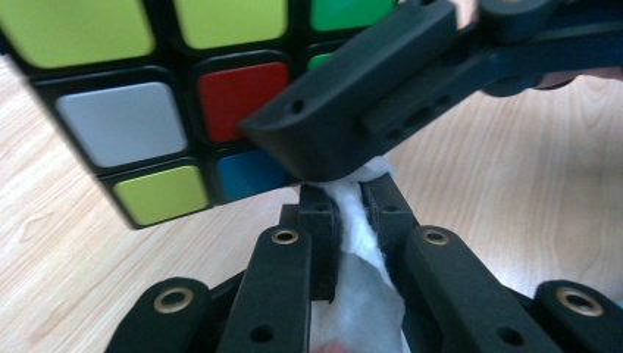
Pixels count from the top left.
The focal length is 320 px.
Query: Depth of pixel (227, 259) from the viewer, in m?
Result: approximately 0.178 meters
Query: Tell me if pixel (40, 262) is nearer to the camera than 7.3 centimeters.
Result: no
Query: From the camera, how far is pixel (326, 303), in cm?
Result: approximately 10.0 centimeters
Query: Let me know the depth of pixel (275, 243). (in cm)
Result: approximately 8.4 centimeters
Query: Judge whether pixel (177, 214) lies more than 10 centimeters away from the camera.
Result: no
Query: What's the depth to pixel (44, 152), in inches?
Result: approximately 8.9 inches
